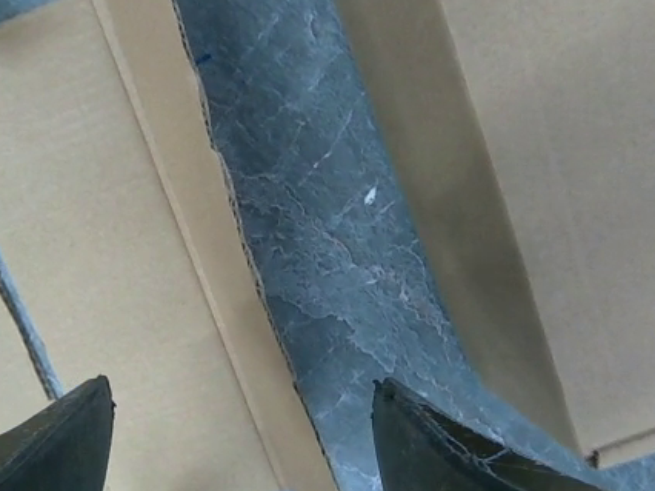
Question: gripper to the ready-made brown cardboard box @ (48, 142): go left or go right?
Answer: The answer is left.

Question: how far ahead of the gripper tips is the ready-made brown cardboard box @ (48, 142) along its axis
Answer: About 86 mm along the axis.

